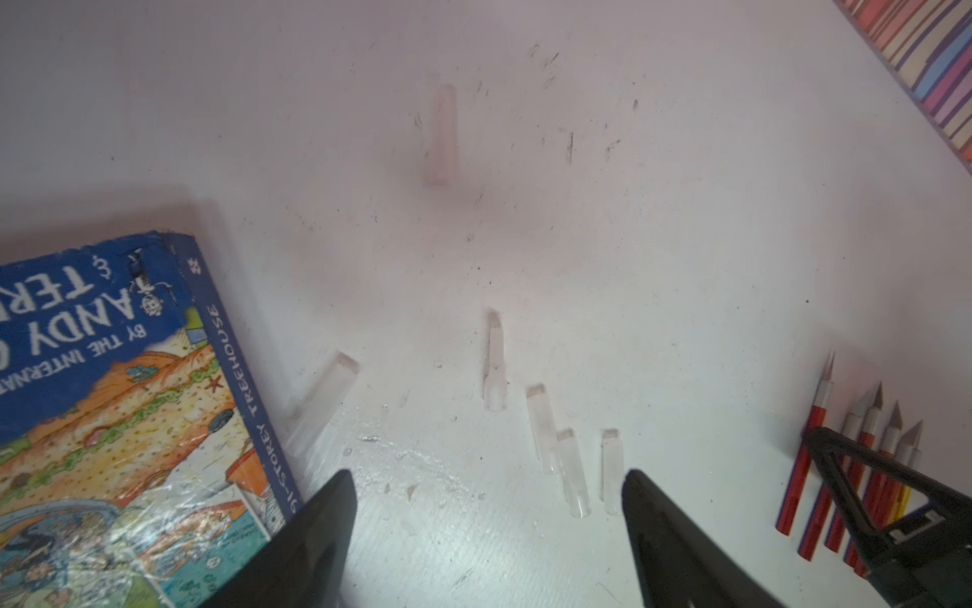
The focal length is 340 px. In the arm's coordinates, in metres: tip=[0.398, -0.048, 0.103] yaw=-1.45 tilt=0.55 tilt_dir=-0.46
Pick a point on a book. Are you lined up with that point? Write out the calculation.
Book: at (150, 492)
Going straight down, the gripper lands at: (434, 399)
Error right in the image ≈ -0.108 m
Error up in the image ≈ -0.016 m
Image right, in the arm's axes = (cos(yaw), sin(yaw)) = (cos(-1.45), sin(-1.45)) = (0.121, -0.993)
Image up, in the arm's axes = (-sin(yaw), cos(yaw)) = (0.993, 0.121)
Move = error right × image right + error up × image up = -0.108 × (0.121, -0.993) + (-0.016) × (0.993, 0.121) = (-0.029, 0.105) m
Goal = tip + move = (0.398, -0.048) + (-0.029, 0.105) = (0.369, 0.057) m
Distance to move = √((-0.029)² + 0.105²) = 0.109 m
Lined up (within 0.02 m)? 0.109 ≥ 0.02, so no
